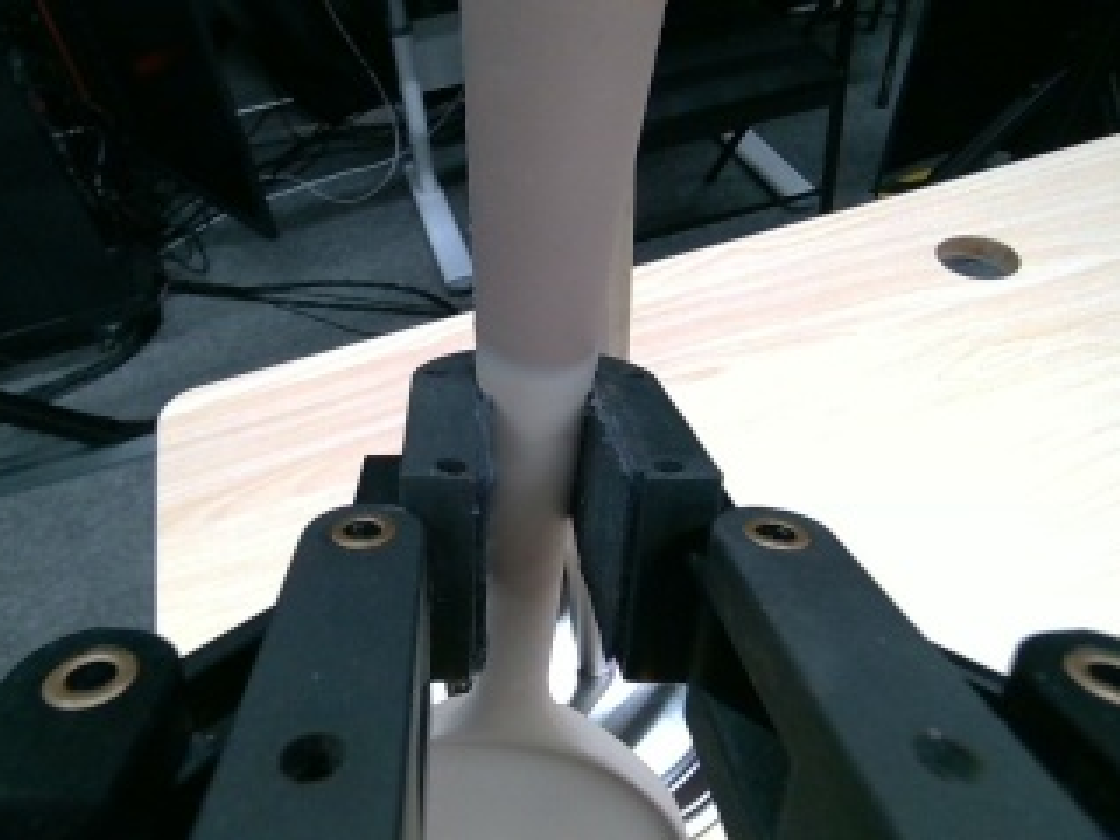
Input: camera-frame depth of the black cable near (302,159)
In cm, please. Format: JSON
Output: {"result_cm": 208.9}
